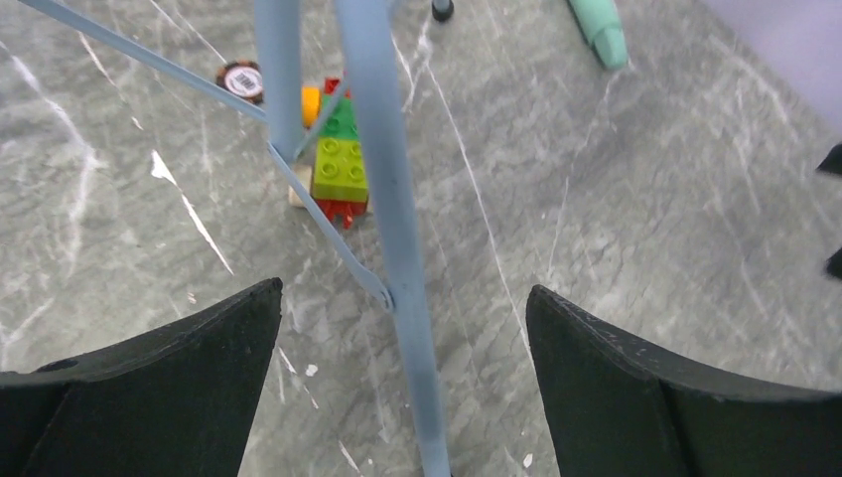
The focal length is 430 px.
Estimate how far the small round chip at pixel <237, 77> sits to the left or right of the gripper tips.
a) right by 13 cm
b) left by 13 cm
Answer:
b) left by 13 cm
Let me know the depth of the small round chip at pixel <237, 77>.
a) 31 cm
b) 8 cm
c) 15 cm
Answer:
a) 31 cm
